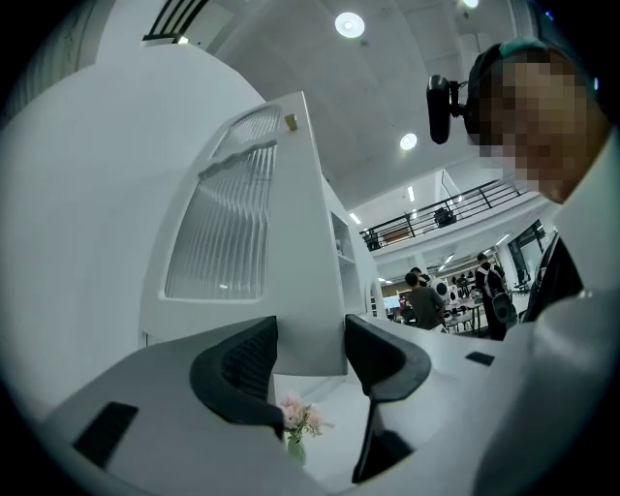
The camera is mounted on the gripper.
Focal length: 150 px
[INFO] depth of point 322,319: 0.102 m
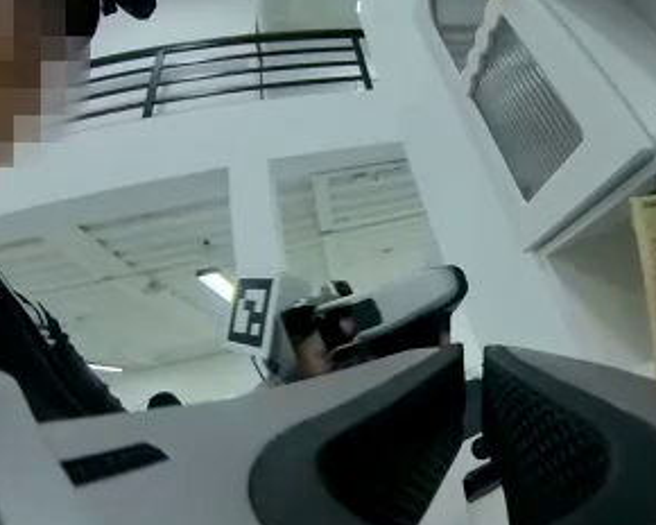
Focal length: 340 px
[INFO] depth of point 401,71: 1.743 m
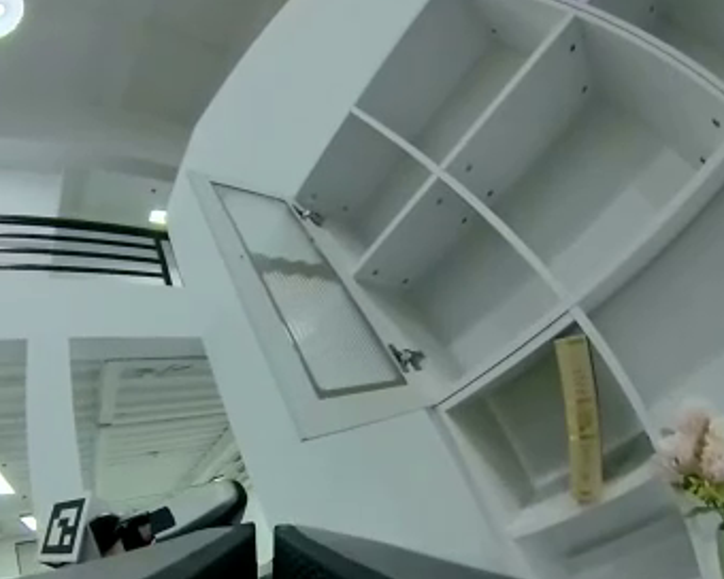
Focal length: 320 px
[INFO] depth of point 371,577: 0.059 m
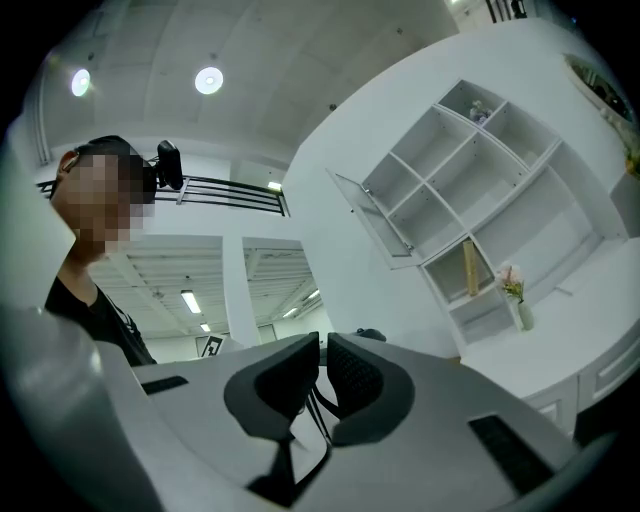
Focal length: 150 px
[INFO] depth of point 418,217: 0.884 m
